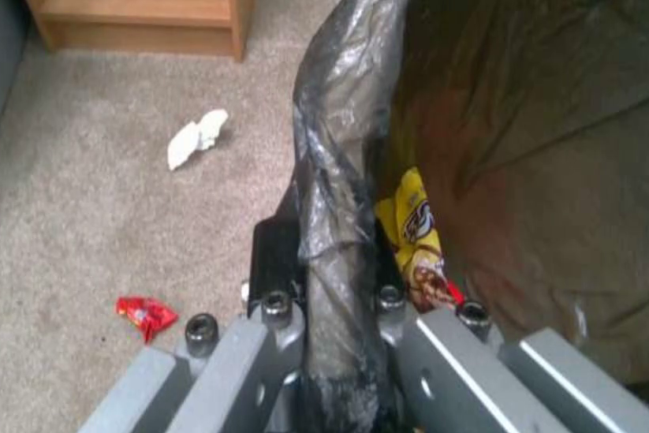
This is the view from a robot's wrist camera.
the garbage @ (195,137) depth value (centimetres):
64.8
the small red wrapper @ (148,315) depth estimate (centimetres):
51.2
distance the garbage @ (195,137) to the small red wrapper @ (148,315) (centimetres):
23.8
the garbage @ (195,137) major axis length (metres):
0.110
